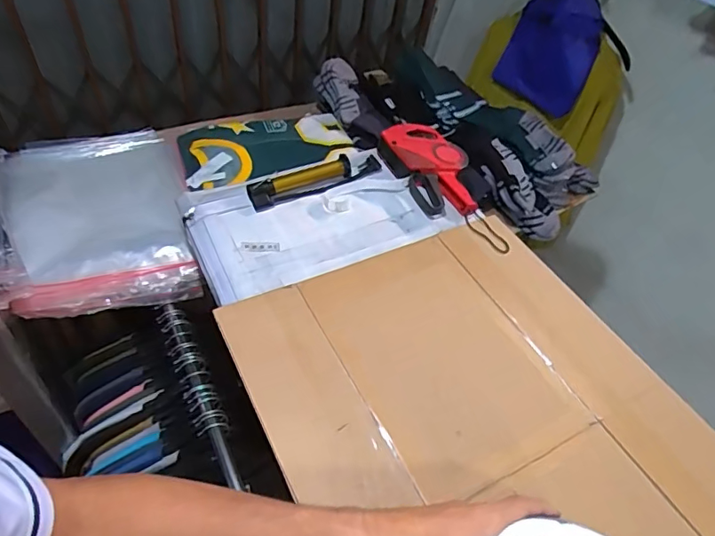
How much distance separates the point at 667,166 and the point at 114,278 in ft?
5.373

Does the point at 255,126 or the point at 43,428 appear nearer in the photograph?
the point at 43,428

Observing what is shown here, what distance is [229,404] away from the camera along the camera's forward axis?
0.852 m

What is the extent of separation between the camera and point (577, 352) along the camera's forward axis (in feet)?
2.411

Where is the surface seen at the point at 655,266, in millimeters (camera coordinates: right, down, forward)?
(1017, -5, 1809)

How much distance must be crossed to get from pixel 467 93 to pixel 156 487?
1206mm

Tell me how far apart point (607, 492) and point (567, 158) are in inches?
27.98

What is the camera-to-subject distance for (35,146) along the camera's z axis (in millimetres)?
1037

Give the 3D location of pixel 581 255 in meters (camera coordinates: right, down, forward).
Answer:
(0.817, -0.047, 1.924)

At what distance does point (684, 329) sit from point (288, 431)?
1.665 meters

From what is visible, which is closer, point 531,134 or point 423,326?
point 423,326

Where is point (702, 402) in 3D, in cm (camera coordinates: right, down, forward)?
(112.3, 44.0, 173.7)

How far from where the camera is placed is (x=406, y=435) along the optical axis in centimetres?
62.3

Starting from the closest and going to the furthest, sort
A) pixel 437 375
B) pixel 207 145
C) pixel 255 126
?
1. pixel 437 375
2. pixel 207 145
3. pixel 255 126

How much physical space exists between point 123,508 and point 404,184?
2.249 ft

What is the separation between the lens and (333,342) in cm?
69.0

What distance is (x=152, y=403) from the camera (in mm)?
856

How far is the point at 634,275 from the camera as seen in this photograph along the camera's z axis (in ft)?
6.085

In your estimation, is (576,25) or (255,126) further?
(576,25)

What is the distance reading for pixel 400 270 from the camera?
79.1cm

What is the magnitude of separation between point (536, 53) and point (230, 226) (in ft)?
3.672

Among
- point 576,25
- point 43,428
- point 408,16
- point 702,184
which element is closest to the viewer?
point 43,428

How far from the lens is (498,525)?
0.412m
